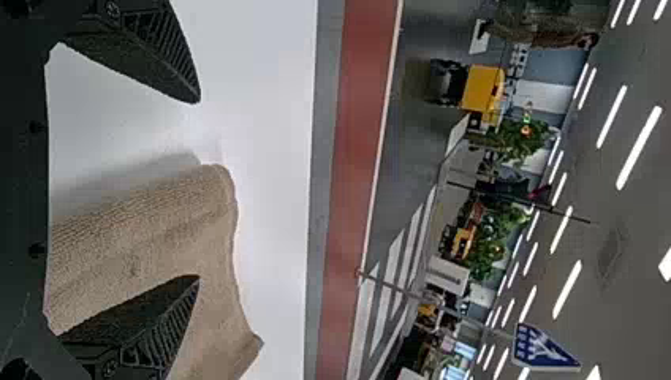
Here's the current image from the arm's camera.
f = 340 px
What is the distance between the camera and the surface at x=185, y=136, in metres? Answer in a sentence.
The z-distance from the camera to the surface at x=185, y=136 is 0.283 metres.
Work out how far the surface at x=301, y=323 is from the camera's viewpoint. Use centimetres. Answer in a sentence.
The distance between the lens and the surface at x=301, y=323 is 57.6 centimetres.
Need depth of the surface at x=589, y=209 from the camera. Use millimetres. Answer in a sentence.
The camera is separated from the surface at x=589, y=209 by 6346 millimetres.
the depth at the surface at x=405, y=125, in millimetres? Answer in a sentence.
Along the camera's viewing axis, the surface at x=405, y=125 is 3716 millimetres out.
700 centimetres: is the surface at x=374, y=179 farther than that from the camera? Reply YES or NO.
NO
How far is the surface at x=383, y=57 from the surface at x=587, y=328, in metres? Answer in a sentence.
Measured point to point, the surface at x=383, y=57 and the surface at x=587, y=328 are 4.723 metres apart.
